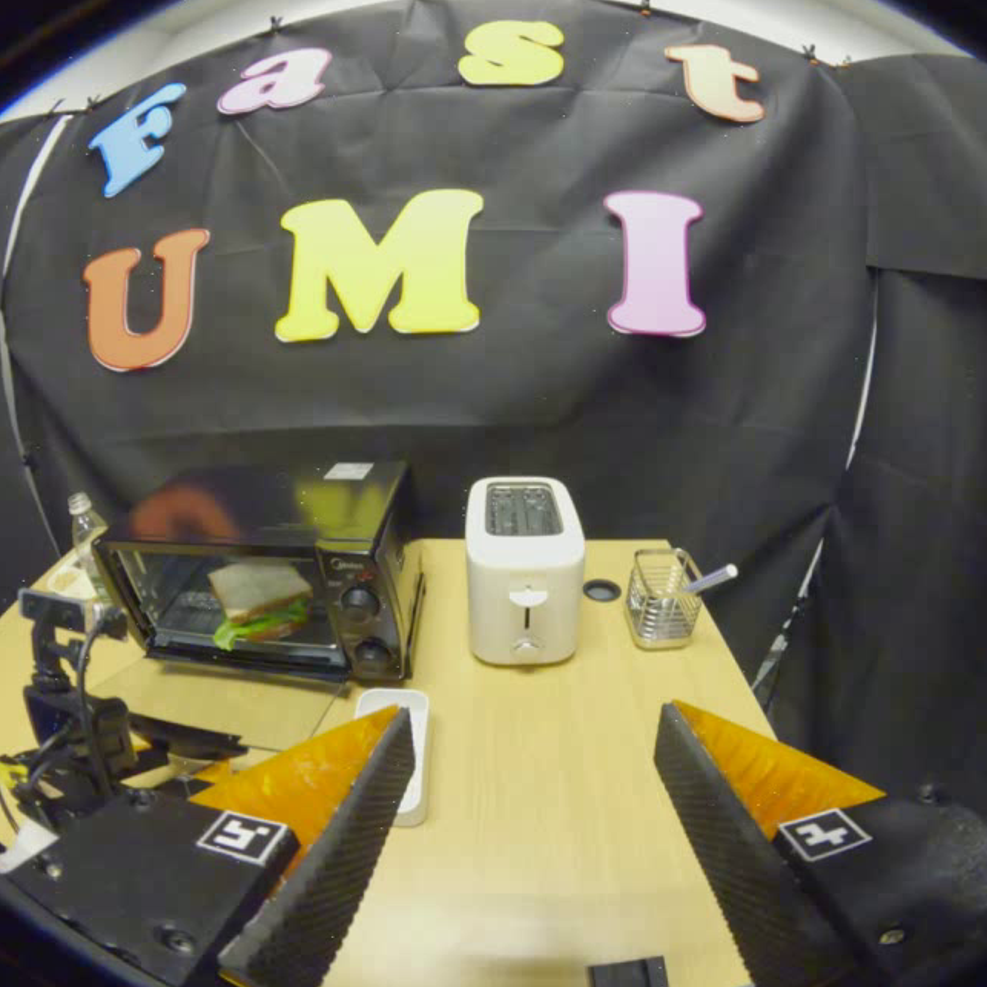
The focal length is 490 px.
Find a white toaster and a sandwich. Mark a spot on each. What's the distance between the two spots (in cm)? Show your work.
White toaster: pixel (527, 533), depth ≈ 54.2 cm
Sandwich: pixel (260, 591), depth ≈ 54.1 cm
Gap in the image plane ≈ 33.6 cm
Depth gap = 54.2 - 54.1 = 0.1 cm
Straight-line distance = sqrt(gap in the image plane^2 + depth gap^2) = sqrt(33.6^2 + 0.1^2) = 33.6 cm
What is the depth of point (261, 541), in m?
0.411
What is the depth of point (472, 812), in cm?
35.9
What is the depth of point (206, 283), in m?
0.683
